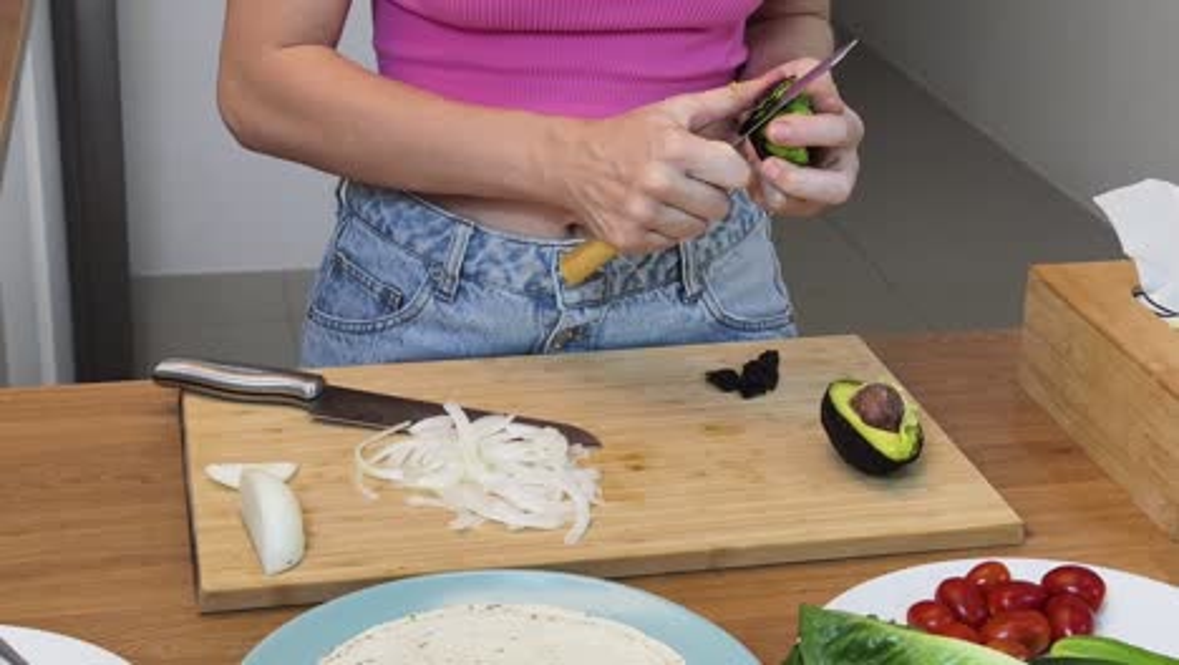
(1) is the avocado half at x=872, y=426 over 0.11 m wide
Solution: No
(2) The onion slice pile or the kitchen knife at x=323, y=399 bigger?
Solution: The bigger of the two, the onion slice pile or the kitchen knife at x=323, y=399, is the kitchen knife.
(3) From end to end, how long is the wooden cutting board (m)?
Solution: The maximum extent of the wooden cutting board is roughly 0.5 m.
